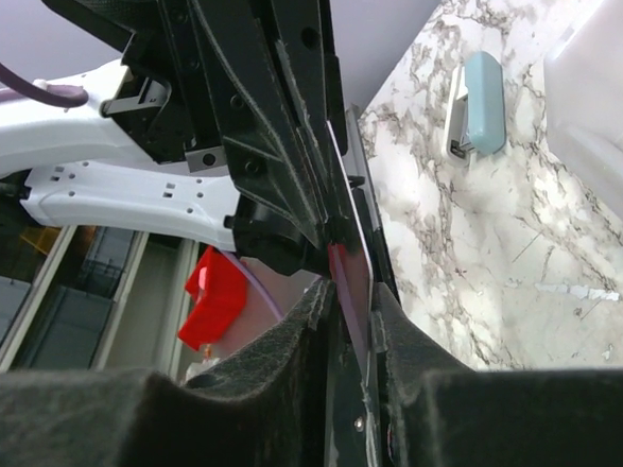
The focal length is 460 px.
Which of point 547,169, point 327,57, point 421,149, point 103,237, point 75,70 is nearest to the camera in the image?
point 327,57

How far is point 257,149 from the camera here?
0.19 m

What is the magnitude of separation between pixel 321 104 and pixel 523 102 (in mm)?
262

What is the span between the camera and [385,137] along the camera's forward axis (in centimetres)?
57.6

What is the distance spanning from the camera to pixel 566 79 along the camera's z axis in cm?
24.1

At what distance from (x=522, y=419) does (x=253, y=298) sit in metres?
0.81

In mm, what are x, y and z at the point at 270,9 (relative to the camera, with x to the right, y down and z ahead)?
(-16, -87, 180)

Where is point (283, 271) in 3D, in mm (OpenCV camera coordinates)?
(-27, 39, 490)

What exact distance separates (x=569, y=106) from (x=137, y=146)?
0.954 ft

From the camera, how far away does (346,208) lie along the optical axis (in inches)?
6.40

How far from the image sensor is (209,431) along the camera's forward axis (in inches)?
1.81

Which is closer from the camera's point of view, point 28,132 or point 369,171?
point 28,132

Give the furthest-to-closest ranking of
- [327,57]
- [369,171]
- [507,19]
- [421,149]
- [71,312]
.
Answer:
[71,312]
[369,171]
[421,149]
[507,19]
[327,57]

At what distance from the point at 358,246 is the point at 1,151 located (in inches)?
13.78

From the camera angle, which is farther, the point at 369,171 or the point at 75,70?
the point at 75,70

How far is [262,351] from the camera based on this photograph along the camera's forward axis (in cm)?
8.9

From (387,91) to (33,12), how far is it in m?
0.45

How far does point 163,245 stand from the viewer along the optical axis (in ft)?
9.14

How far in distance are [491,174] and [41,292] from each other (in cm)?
228.3

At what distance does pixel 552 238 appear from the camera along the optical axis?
293 millimetres

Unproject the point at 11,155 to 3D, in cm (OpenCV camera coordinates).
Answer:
(-23.6, -6.2, 39.4)

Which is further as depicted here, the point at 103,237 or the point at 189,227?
the point at 103,237

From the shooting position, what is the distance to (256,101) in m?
0.17
